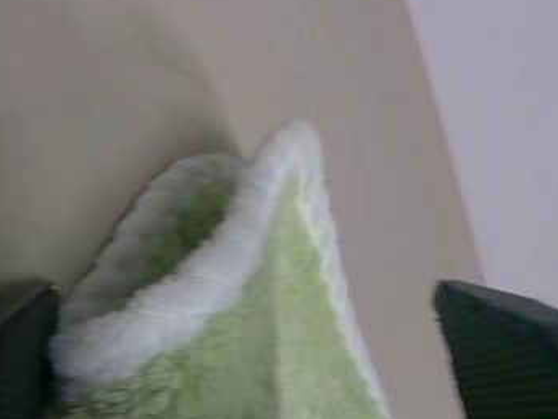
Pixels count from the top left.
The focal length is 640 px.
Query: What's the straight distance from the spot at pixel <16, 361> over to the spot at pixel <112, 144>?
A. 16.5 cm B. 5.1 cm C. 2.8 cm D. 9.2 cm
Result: B. 5.1 cm
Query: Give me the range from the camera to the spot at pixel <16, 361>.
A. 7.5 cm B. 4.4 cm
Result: A. 7.5 cm
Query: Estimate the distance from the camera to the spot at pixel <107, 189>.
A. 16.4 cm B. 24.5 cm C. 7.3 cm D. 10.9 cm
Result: D. 10.9 cm
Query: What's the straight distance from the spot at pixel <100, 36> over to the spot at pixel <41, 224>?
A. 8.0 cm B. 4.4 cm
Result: B. 4.4 cm
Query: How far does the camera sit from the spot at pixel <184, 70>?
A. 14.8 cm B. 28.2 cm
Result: A. 14.8 cm
